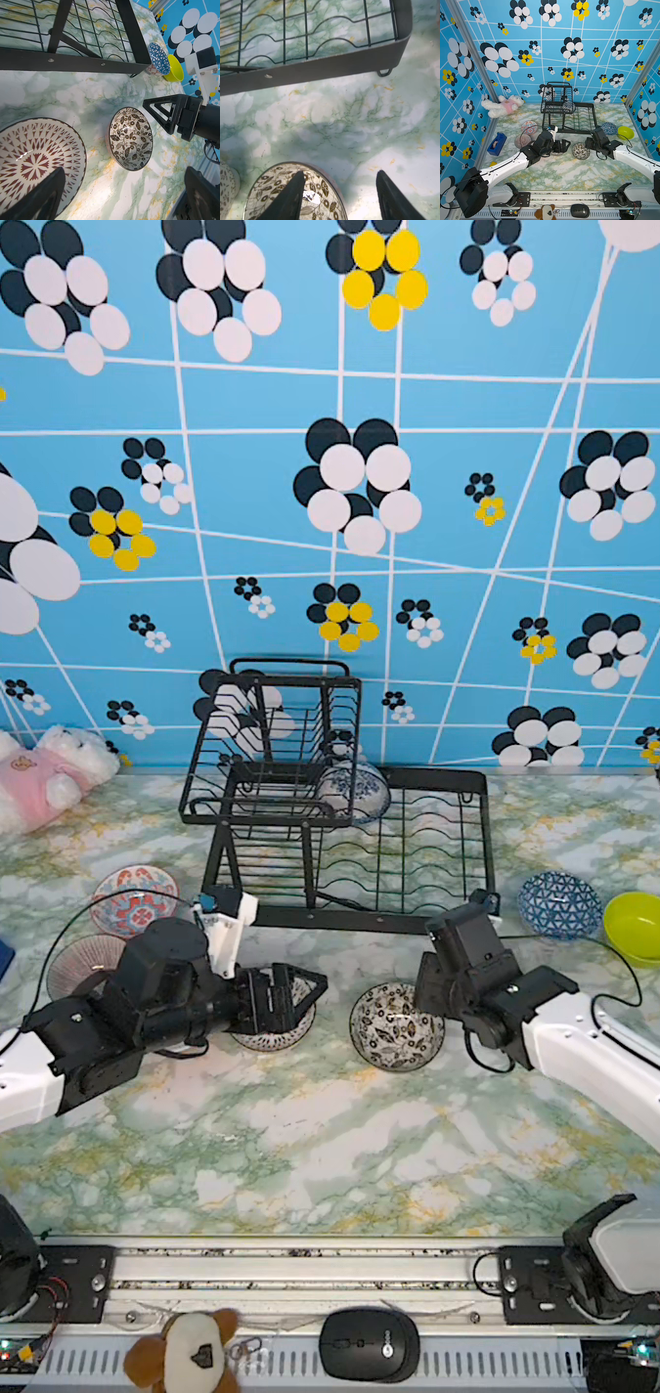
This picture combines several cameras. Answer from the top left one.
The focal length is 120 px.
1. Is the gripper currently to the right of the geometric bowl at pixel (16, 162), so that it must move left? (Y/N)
Y
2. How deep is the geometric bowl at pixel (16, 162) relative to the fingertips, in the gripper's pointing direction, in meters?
0.056m
